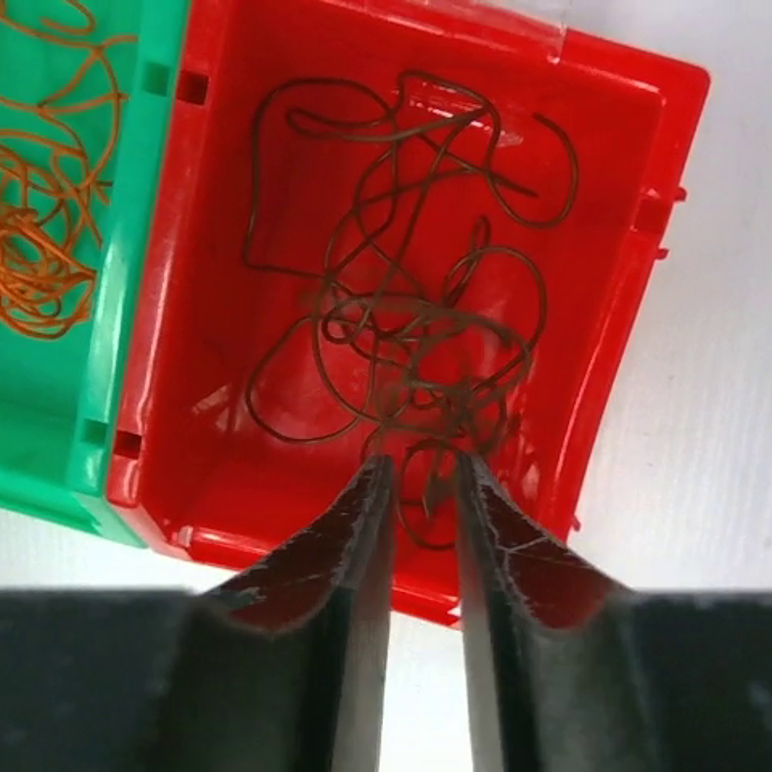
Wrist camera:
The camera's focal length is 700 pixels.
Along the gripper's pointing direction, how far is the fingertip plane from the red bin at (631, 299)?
1.7 in

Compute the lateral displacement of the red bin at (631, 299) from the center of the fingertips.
2.0 in right

